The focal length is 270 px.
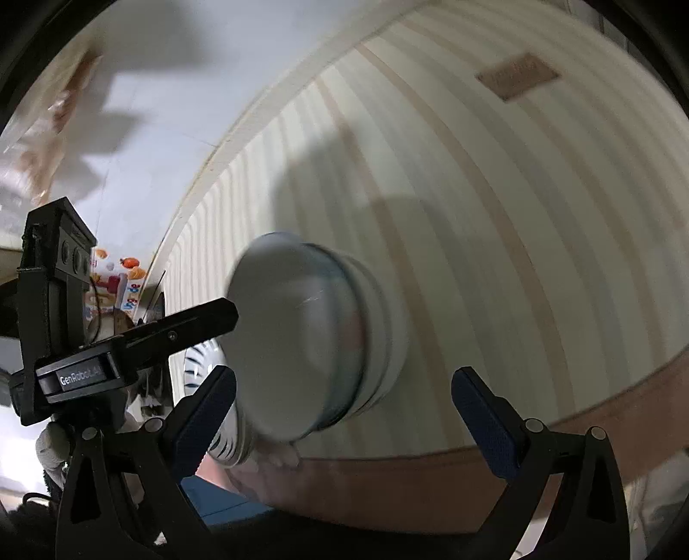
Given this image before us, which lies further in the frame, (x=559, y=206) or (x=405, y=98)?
(x=405, y=98)

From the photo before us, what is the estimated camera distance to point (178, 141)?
0.338m

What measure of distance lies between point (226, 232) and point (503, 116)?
0.399 metres

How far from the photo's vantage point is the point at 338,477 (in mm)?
217

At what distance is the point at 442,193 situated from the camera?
7.20 inches

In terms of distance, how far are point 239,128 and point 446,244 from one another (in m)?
0.394

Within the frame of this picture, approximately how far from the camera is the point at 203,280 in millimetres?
429

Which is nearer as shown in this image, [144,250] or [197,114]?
[197,114]

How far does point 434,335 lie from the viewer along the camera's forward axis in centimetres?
17.9

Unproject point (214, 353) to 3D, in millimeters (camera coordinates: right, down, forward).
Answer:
(-180, 81, 333)

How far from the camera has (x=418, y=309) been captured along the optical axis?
0.189 meters

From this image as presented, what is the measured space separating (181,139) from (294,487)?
1.813ft

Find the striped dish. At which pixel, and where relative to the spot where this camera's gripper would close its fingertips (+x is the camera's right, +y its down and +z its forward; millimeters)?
[203,358], offset (-209, 56, 218)

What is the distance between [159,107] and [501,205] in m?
0.470

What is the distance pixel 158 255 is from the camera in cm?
59.1

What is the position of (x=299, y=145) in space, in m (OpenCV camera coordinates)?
(-0.056, -0.192, 0.298)

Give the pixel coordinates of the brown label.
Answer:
[517, 76]

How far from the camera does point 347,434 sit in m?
0.216

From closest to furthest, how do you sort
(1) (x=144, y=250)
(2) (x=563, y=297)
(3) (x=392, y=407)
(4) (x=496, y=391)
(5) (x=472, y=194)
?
(2) (x=563, y=297)
(4) (x=496, y=391)
(5) (x=472, y=194)
(3) (x=392, y=407)
(1) (x=144, y=250)
